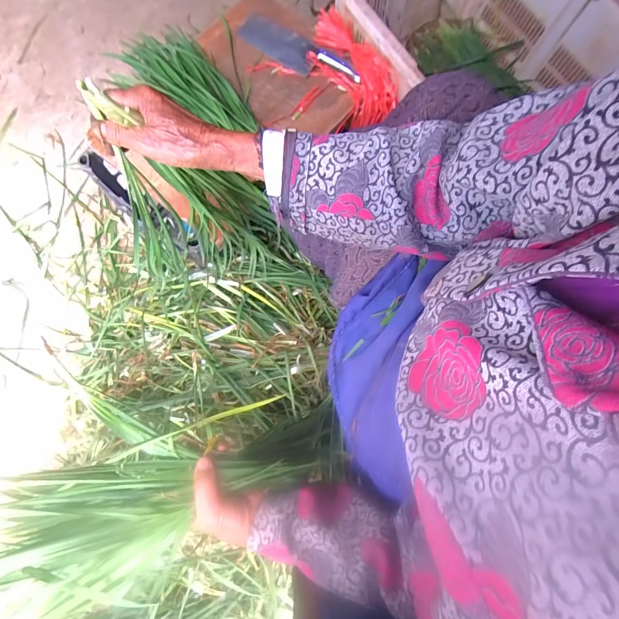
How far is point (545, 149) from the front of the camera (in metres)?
0.232

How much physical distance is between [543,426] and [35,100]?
149.2 cm

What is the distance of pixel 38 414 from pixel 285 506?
74.4 centimetres

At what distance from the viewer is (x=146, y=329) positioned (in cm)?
72.7

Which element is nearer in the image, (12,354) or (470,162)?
(470,162)

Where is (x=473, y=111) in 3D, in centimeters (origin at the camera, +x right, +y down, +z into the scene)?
(20.5, -24.4, 41.7)

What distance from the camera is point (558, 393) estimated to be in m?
0.147

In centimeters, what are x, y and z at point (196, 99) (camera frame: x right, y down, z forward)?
(-21.5, -40.2, 66.6)

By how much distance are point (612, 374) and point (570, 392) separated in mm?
20

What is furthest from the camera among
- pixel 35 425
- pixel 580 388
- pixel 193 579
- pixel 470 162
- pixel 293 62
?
pixel 35 425

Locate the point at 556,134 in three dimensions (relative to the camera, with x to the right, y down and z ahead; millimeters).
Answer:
(168, -118, 226)

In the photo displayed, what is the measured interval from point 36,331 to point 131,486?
2.405ft

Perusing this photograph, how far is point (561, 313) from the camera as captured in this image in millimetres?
170

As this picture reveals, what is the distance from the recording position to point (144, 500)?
34.2cm

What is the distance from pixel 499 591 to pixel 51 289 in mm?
1079

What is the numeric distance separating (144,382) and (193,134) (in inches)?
20.46

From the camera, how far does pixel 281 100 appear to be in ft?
2.320

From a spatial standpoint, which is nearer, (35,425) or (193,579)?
(193,579)

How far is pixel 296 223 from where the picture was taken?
0.402m

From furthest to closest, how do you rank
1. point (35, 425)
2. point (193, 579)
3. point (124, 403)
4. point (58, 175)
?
point (58, 175) → point (35, 425) → point (124, 403) → point (193, 579)

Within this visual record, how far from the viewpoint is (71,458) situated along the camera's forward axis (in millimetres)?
774

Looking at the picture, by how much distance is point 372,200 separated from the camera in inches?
13.94

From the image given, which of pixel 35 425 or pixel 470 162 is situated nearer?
pixel 470 162
